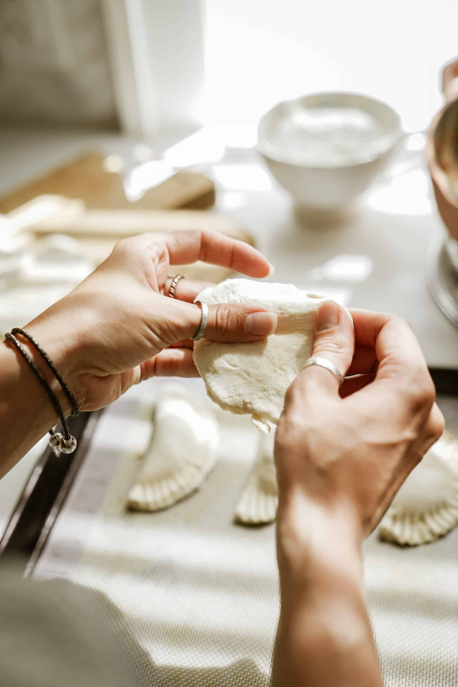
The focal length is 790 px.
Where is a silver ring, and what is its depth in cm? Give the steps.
Position in the image: (325, 366)
Edge pixels: (307, 358), (343, 377)
Size in the image = sqrt((343 - 307)**2 + (377 - 358)**2) = 41 px
Physical size ~ 2.1 cm
Distance = focal length * physical size / size in the image = 790 * 2.1 / 41 = 40.5 cm
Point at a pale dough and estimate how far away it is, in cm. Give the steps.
Position in the image: (261, 359)
Edge pixels: (236, 412), (280, 284)
Size in the image = sqrt((280 - 236)**2 + (412 - 284)**2) = 135 px
Physical size ~ 7.9 cm
Distance = focal length * physical size / size in the image = 790 * 7.9 / 135 = 46.2 cm
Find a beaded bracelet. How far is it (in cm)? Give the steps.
Position in the image: (55, 437)
Edge pixels: (17, 327), (72, 452)
Size in the image = sqrt((72 - 17)**2 + (452 - 327)**2) = 137 px
Physical size ~ 8.3 cm
Distance = focal length * physical size / size in the image = 790 * 8.3 / 137 = 47.9 cm
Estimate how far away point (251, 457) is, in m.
0.57
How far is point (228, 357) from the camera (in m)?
0.47
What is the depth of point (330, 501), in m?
0.37
